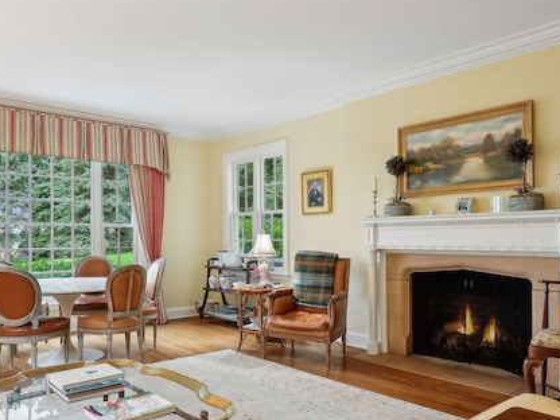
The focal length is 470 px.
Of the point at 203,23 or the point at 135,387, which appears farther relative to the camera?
the point at 203,23

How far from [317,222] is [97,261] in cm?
264

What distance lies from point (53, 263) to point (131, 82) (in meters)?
2.49

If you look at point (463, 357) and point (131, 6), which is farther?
point (463, 357)

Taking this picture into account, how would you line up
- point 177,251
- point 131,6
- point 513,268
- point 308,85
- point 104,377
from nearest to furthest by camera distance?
point 104,377, point 131,6, point 513,268, point 308,85, point 177,251

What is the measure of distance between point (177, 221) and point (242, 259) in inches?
46.9

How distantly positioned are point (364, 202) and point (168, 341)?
2634 mm

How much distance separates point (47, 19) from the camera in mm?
3331

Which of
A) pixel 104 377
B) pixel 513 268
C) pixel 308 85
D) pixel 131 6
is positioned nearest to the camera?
pixel 104 377

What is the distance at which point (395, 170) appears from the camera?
460cm

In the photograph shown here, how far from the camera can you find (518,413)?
174cm

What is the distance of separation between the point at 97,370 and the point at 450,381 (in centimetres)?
280

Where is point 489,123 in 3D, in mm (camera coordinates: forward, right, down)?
(4153, 1729, -714)

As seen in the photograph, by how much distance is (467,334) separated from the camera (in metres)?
4.42

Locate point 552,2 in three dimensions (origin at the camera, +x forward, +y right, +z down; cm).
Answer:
(342, 181, -138)

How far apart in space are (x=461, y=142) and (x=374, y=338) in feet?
6.60

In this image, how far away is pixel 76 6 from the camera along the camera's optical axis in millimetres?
3167

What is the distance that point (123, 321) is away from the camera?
164 inches

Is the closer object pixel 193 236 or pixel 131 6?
pixel 131 6

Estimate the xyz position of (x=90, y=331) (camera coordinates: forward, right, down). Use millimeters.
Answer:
(4083, -1697, 1092)

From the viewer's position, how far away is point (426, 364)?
14.3 feet

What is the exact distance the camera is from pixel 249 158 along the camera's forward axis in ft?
21.5

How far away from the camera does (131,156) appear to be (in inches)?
242
